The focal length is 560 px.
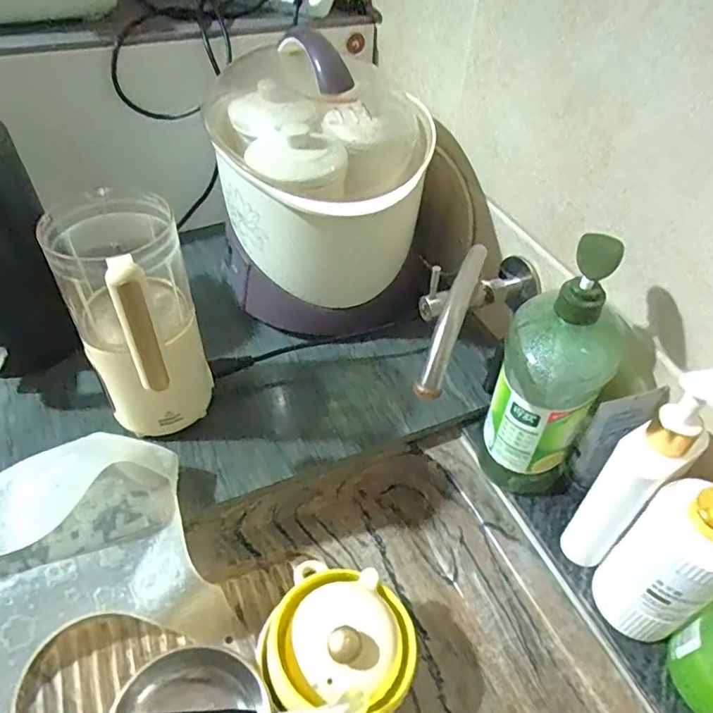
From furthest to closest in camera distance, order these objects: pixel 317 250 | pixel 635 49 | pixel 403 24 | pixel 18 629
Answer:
1. pixel 403 24
2. pixel 317 250
3. pixel 18 629
4. pixel 635 49

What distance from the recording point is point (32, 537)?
491mm

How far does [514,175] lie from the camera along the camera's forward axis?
0.61m

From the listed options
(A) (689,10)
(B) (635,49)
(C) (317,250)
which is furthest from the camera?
(C) (317,250)

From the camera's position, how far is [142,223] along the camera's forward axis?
0.53 m

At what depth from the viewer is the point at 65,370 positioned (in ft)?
2.21

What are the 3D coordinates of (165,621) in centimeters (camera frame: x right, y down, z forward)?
(-16.9, 23.3, 49.7)

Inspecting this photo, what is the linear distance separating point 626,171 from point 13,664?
66.0 cm

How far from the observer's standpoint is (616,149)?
47.8 cm

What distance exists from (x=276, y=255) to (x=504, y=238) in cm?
26.4

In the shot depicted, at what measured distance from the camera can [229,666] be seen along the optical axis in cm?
47.7

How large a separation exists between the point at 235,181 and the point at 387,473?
0.38 metres

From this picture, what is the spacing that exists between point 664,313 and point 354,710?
40.5cm

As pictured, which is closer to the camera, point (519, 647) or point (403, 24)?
point (519, 647)

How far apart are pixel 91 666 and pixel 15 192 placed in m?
0.44

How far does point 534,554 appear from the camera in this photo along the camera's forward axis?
55.4 centimetres

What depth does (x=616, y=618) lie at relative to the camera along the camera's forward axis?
1.566 feet

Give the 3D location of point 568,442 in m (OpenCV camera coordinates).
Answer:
(0.199, 0.080, 0.528)

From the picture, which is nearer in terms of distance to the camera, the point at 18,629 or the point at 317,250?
the point at 18,629

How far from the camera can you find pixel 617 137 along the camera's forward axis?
0.47 metres

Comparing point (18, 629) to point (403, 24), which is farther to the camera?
point (403, 24)

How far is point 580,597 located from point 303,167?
19.58 inches

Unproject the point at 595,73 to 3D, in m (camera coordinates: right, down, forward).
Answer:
(0.201, -0.238, 0.473)
